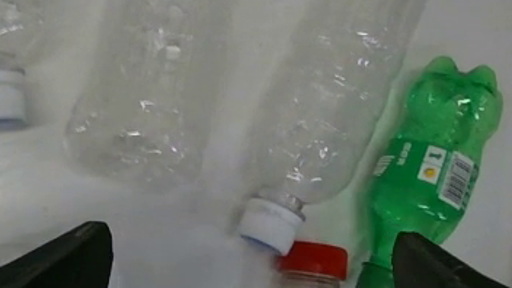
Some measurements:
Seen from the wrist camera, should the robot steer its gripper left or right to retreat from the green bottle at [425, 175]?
left

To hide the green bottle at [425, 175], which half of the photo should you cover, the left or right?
right

